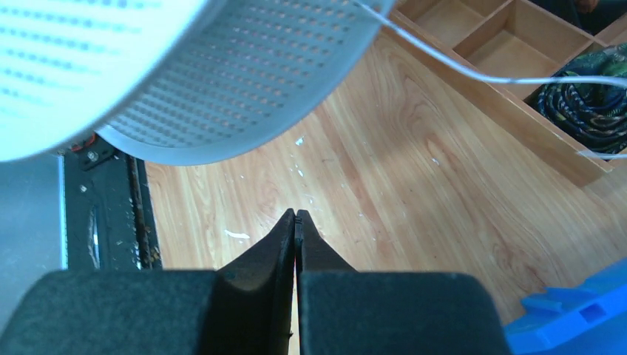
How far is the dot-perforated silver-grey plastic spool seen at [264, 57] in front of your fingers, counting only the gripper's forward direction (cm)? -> Close to 3 cm.
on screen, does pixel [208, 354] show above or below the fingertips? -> In the picture, pixel [208, 354] is below the fingertips.
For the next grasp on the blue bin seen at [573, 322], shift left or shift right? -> Right!
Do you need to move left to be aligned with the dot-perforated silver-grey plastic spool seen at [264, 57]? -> yep
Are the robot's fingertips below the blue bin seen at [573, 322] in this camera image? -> Nope.
